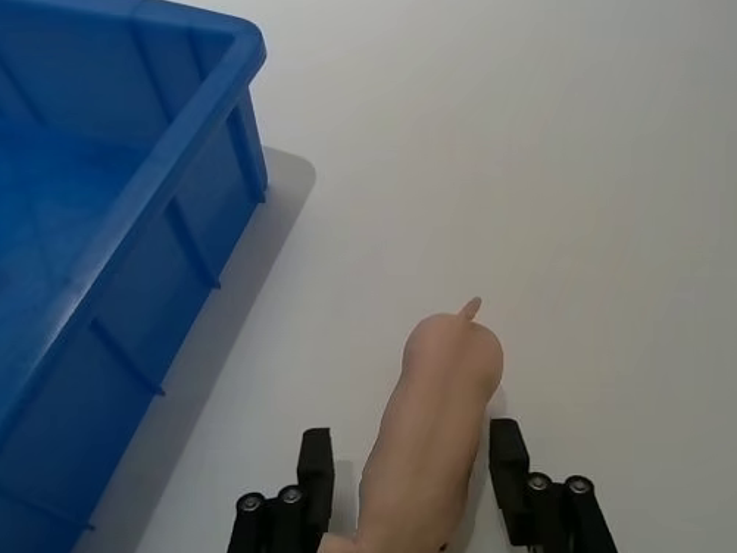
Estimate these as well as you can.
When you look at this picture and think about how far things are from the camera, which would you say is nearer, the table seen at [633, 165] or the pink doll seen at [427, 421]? the pink doll
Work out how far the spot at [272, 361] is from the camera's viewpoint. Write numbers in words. twenty-one centimetres
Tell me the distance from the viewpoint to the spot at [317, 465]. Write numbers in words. sixteen centimetres
